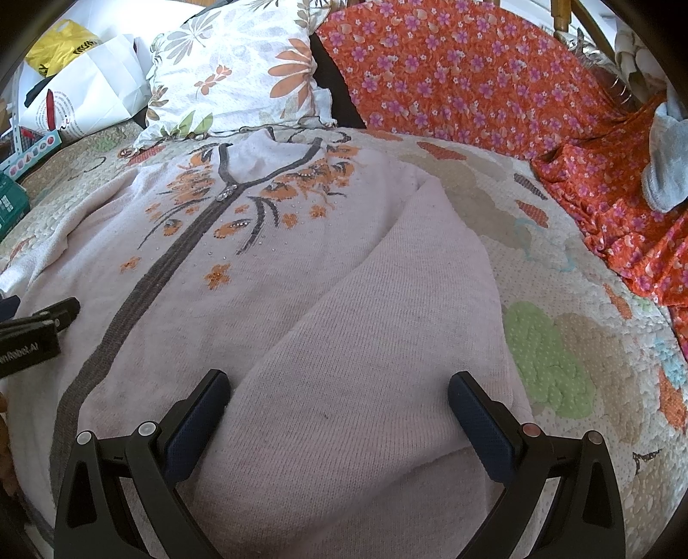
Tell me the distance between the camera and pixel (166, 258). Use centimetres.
15.2 cm.
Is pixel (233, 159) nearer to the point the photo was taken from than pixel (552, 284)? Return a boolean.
False
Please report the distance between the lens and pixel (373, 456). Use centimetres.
7.8 cm.
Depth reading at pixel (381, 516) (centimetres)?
6.8 cm.
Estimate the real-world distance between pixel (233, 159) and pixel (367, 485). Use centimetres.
33.7 cm.
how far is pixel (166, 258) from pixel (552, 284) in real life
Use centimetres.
31.1 cm.
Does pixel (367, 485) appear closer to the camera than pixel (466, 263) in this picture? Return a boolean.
True
